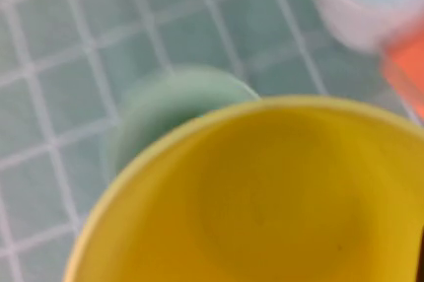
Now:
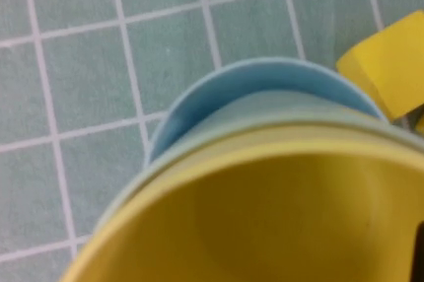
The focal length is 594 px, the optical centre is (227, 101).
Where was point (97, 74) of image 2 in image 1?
out of view
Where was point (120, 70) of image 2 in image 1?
out of view
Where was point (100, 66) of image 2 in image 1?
out of view
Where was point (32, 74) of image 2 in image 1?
out of view
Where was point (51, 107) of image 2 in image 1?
out of view
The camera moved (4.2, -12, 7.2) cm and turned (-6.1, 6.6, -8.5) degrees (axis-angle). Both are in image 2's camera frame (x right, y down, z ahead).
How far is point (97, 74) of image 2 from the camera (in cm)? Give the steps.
In image 1: out of view, so can't triangulate
Depth by eye ~ 29.0 cm
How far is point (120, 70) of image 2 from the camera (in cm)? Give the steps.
In image 1: out of view, so can't triangulate
Depth by eye ~ 29.1 cm
